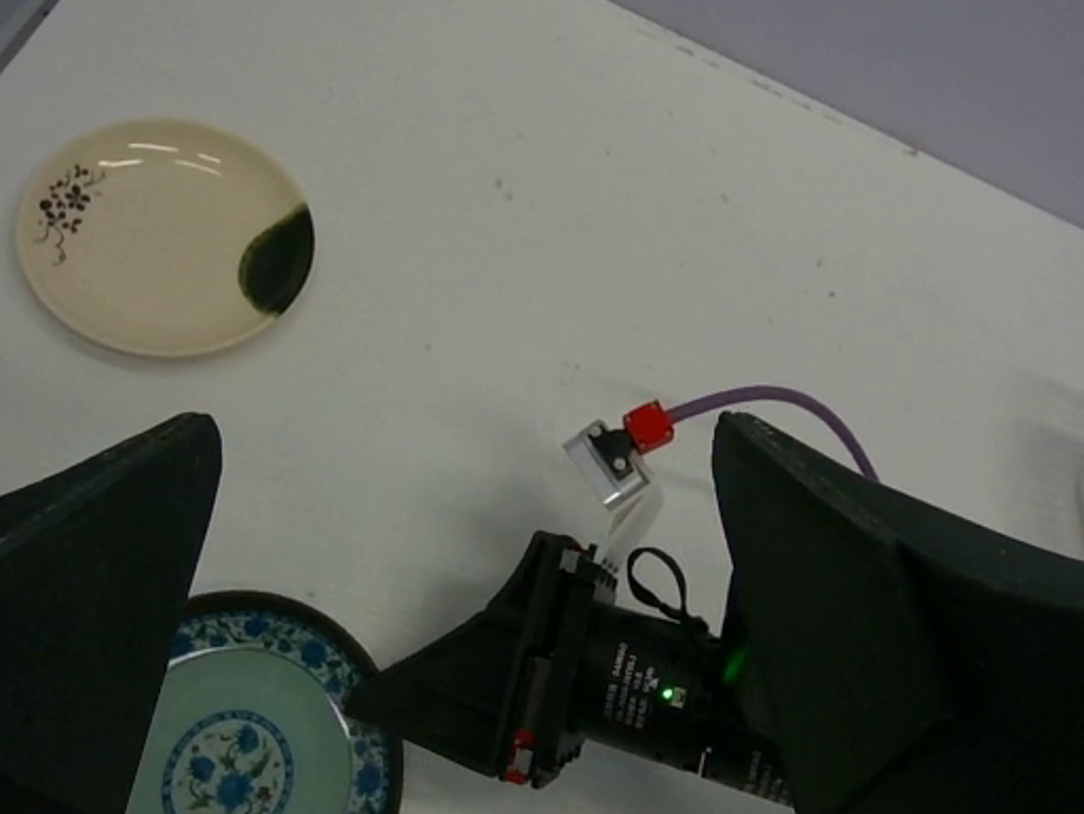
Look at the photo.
Q1. Does the width of the cream round plate exceed 30 cm? (yes/no)
A1. No.

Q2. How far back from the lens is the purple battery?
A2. This image doesn't seem to have a purple battery in it.

